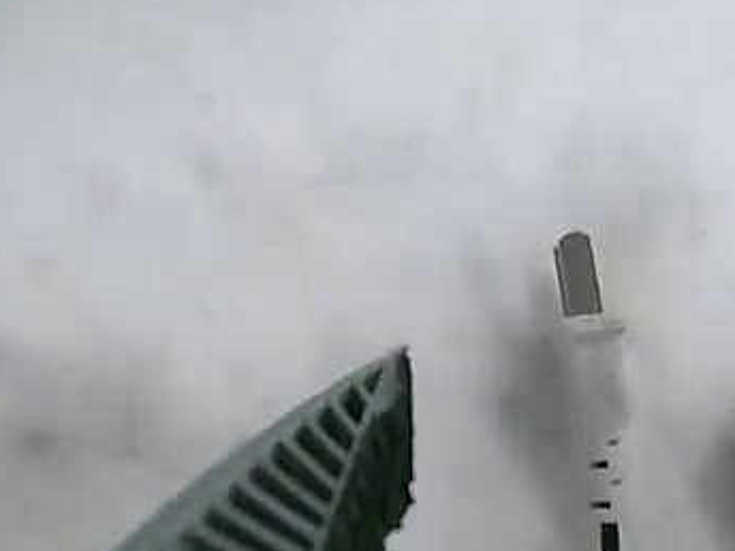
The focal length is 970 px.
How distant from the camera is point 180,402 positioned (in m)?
0.18

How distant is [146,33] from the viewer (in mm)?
185

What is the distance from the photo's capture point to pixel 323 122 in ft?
0.62

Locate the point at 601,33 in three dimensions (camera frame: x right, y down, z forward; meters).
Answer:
(0.050, -0.052, 0.202)

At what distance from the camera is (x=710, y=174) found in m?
0.20

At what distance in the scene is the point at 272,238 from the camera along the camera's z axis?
0.18m

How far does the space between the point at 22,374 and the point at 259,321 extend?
40mm

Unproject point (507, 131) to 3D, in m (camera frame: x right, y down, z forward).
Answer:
(0.029, -0.029, 0.195)

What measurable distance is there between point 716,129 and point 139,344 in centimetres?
12.6

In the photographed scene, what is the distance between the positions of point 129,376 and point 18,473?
23 mm

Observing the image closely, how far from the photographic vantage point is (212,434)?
17.7 cm

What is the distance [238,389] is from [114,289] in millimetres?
28

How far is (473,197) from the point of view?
0.19 meters

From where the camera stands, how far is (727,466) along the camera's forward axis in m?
0.19

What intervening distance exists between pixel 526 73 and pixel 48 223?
0.319ft

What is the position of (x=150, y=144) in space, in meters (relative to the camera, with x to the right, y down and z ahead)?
(-0.040, -0.024, 0.182)

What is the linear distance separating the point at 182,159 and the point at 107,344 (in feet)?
0.12

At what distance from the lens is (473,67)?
0.641 feet
